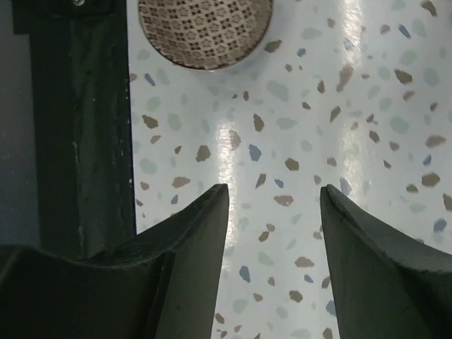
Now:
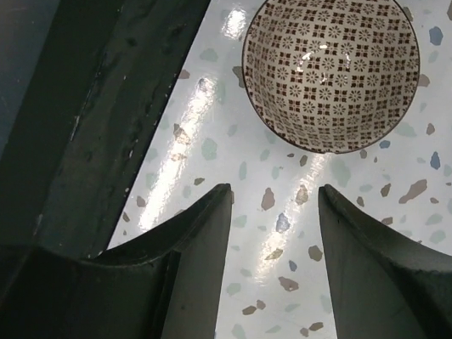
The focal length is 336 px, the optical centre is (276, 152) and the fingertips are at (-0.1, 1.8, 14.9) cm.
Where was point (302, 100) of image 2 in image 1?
[214, 47]
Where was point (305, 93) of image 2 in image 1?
[215, 41]
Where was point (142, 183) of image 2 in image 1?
[139, 170]
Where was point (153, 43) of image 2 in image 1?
[102, 66]
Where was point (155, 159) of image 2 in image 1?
[140, 148]
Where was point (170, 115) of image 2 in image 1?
[136, 111]
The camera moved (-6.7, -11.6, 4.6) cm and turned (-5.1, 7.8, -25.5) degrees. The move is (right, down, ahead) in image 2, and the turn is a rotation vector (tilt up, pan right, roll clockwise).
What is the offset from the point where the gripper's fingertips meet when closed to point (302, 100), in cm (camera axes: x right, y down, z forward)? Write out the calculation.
Same point in image 1: (214, 47)
Lens distortion: small
Without the rotation = (214, 47) rotated by (5.1, -7.8, 25.5) degrees = (226, -17)
Shift in y = -17 - 100 = -117 px
Pixels from centre = -17 - 152 = -169 px
Depth = (focal length × move down - pixels from centre × move ahead) / shift = (336 × (-11.6) - (-169) × 4.6) / (-117) = (-3897.6 - (-777.4)) / (-117) = -3120.2 / (-117) = 26.7 cm
Right of the camera = (x - centre x) × depth / focal length = (302 - 276) × 26.7 / 336 = 2.1 cm
Down from the camera = (y - centre y) × depth / focal length = (100 - 152) × 26.7 / 336 = -4.1 cm
Offset = (right, down, depth) - fingertips = (2.1, -4.1, 26.7) - (-0.1, 1.8, 14.9) = (2.2, -5.9, 11.8) cm
Between the fingers? no
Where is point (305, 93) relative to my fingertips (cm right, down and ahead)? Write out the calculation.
Same point in image 1: (215, 41)
Lens distortion: small
Without the rotation = (215, 41) rotated by (5.1, -7.8, 25.5) degrees = (229, -23)
Shift in y = -23 - 93 = -116 px
Pixels from centre = -23 - 152 = -175 px
Depth = (focal length × move down - pixels from centre × move ahead) / shift = (336 × (-11.6) - (-175) × 4.6) / (-116) = (-3897.6 - (-805)) / (-116) = -3092.6 / (-116) = 26.7 cm
Right of the camera = (x - centre x) × depth / focal length = (305 - 276) × 26.7 / 336 = 2.3 cm
Down from the camera = (y - centre y) × depth / focal length = (93 - 152) × 26.7 / 336 = -4.7 cm
Offset = (right, down, depth) - fingertips = (2.3, -4.7, 26.7) - (-0.1, 1.8, 14.9) = (2.4, -6.5, 11.8) cm
Between the fingers? no
